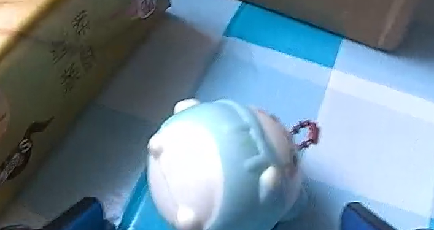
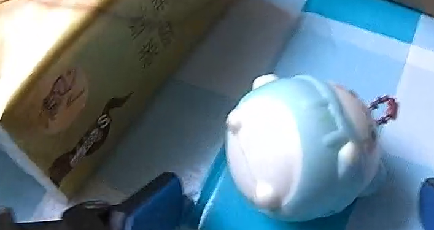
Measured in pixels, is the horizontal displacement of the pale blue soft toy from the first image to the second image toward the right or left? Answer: right
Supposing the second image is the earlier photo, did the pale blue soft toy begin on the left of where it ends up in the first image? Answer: no
